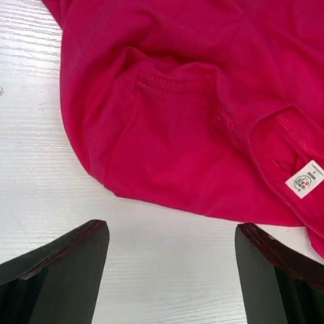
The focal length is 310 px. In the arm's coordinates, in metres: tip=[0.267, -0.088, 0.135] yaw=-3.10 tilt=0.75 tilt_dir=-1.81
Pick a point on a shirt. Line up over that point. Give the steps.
Shirt: at (247, 102)
Spot straight below the gripper: (144, 194)
Gap right in the picture ~ 0.076 m
Gap up in the picture ~ 0.071 m
Picture right, in the arm's axes = (cos(yaw), sin(yaw)) = (cos(-3.10), sin(-3.10)) = (-0.999, -0.042)
Picture up, in the arm's axes = (-sin(yaw), cos(yaw)) = (0.042, -0.999)
Move = gap right * picture right + gap up * picture up = 0.076 * (-0.999, -0.042) + 0.071 * (0.042, -0.999) = (-0.073, -0.074) m
New position = tip + move = (0.267, -0.088) + (-0.073, -0.074) = (0.194, -0.162) m
Length of the move = sqrt((-0.073)**2 + (-0.074)**2) = 0.104 m
Already lined up (within 0.02 m)? 0.104 >= 0.02, so no
